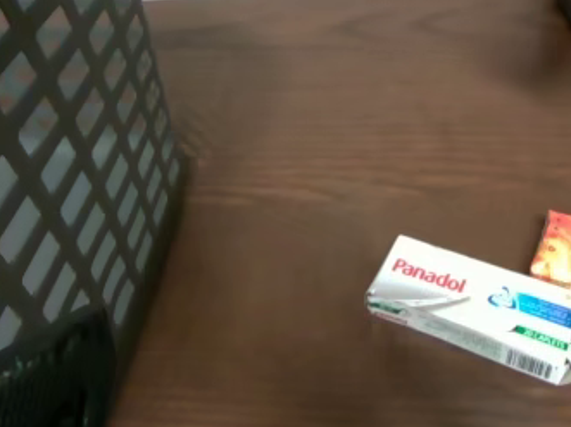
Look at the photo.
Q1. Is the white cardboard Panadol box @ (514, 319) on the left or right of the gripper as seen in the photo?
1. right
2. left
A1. 1

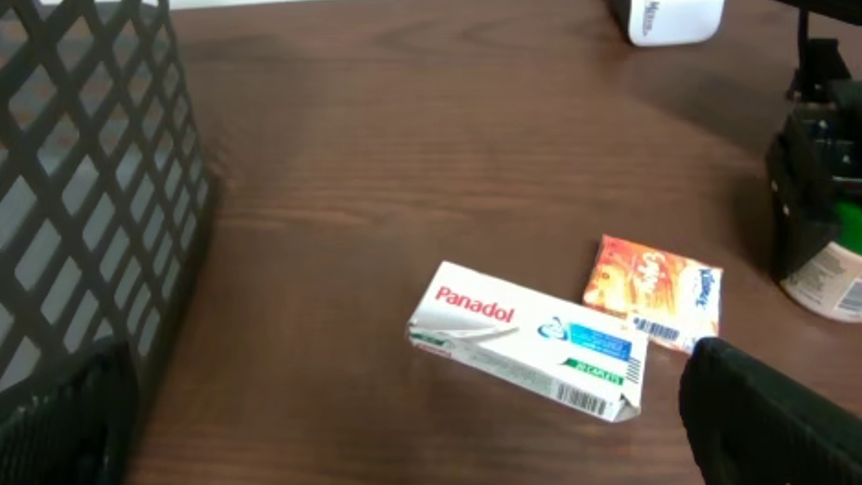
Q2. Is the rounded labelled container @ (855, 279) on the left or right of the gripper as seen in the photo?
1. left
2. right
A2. 2

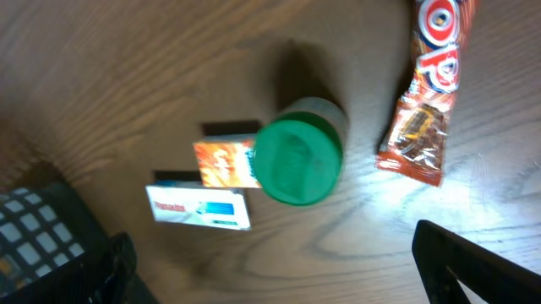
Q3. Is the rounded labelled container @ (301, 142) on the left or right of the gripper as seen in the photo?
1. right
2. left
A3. 1

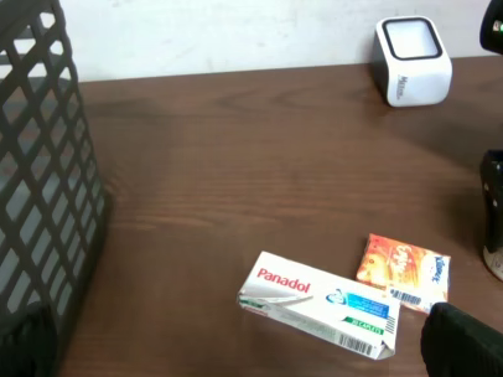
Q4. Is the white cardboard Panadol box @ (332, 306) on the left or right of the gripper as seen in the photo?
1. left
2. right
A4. 2

